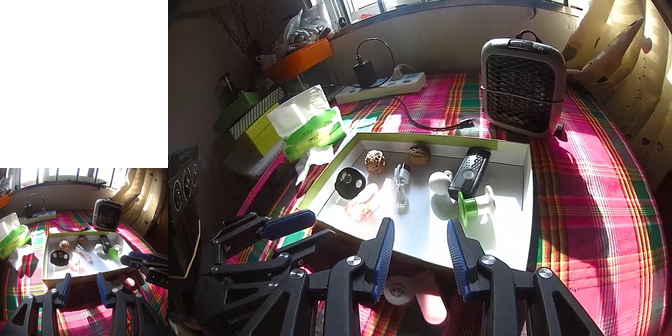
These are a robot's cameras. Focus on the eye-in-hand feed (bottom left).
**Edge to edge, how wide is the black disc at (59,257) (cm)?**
My estimate is 4.5 centimeters.

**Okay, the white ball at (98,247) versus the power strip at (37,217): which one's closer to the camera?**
The white ball, I think.

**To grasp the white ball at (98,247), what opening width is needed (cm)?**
2.6 centimeters, roughly.

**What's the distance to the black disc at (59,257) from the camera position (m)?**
Estimated at 0.184 meters.

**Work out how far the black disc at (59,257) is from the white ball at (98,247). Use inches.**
Best guess: 4.3 inches.

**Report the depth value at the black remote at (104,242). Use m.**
0.241 meters or so.

